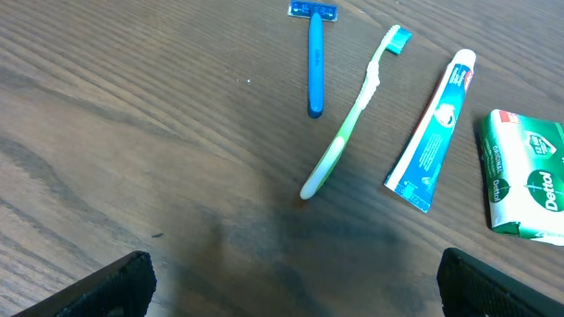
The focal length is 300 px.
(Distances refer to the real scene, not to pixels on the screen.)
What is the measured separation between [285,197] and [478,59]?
0.226m

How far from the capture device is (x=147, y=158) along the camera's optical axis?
188 millimetres

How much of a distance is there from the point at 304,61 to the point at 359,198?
117 millimetres

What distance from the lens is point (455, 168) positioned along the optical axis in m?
0.213

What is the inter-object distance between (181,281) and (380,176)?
5.45 inches

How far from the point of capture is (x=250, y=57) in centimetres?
23.4

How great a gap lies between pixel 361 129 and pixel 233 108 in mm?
93

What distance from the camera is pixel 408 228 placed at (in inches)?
7.42

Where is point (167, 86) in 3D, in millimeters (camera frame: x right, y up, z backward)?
(-80, 51, -213)

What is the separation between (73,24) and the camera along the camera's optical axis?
0.743 feet

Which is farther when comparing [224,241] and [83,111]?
[83,111]

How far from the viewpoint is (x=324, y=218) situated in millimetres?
185

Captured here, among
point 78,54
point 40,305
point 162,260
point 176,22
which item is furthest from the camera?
point 176,22

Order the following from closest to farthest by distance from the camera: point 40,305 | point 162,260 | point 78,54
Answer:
point 40,305
point 162,260
point 78,54

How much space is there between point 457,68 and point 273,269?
0.202 m

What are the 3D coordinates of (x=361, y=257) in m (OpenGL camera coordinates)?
(0.047, -0.059, -0.177)

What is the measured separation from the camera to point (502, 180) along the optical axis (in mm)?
189

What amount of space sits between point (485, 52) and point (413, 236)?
0.667 ft

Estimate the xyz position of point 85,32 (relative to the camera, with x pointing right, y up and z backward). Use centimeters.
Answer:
(-14.6, 9.3, -22.4)

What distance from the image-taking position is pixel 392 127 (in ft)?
0.728

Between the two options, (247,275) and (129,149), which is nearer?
(247,275)

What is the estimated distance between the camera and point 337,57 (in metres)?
0.246
